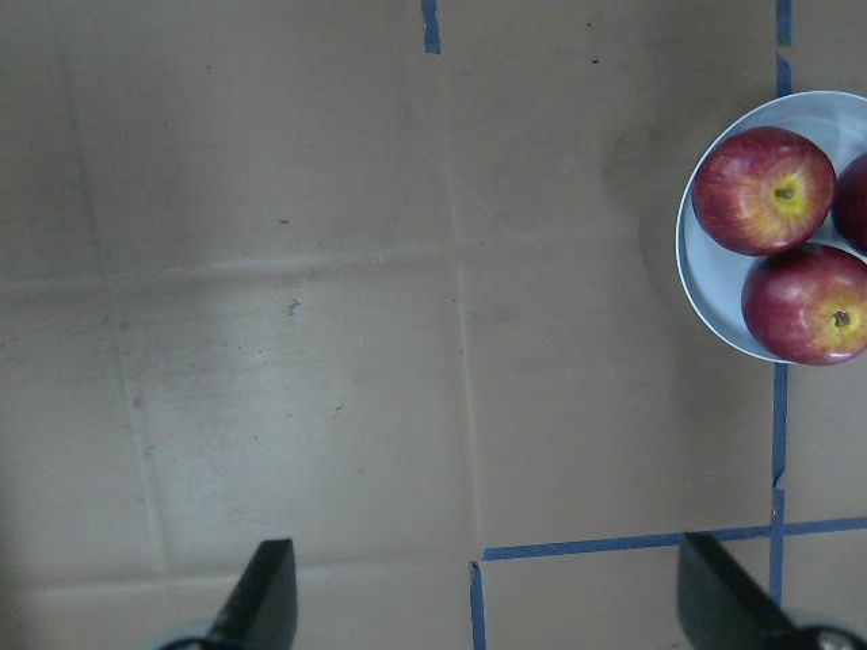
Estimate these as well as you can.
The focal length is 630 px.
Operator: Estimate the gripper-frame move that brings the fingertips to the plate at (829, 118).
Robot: right 10.0 inches, up 6.6 inches, forward 11.2 inches
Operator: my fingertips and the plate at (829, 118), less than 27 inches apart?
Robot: yes
